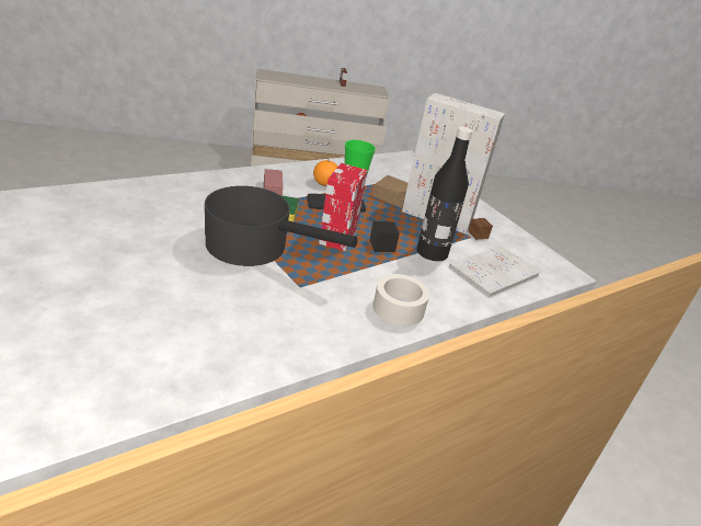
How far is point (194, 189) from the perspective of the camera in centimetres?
140.0

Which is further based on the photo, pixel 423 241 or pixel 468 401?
pixel 423 241

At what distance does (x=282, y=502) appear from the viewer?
0.708 meters

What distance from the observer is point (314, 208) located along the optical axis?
4.613 ft

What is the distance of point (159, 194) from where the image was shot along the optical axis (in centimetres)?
135.4

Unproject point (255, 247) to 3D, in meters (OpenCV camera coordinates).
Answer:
(-0.187, -0.032, 1.145)

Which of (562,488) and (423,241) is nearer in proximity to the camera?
(423,241)

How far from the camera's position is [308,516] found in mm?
764

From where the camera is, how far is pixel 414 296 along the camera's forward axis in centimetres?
113.3

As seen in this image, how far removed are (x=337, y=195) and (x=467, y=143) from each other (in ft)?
0.947

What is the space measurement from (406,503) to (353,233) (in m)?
0.603

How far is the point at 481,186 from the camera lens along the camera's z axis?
1368 millimetres

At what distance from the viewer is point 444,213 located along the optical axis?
1.221m

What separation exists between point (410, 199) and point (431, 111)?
0.233 meters

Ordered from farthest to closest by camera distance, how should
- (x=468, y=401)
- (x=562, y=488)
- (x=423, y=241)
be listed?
(x=562, y=488)
(x=423, y=241)
(x=468, y=401)

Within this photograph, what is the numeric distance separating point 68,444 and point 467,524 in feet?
2.516

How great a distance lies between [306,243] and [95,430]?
1.955ft

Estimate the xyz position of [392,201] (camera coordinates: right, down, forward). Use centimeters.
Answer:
(11.1, -16.2, 148.4)

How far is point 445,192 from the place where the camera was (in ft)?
3.925

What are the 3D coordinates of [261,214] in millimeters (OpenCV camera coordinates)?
(-197, -109, 1281)

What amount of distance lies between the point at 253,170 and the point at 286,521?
99.7 centimetres

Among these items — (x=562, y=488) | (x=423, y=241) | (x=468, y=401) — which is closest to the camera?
(x=468, y=401)
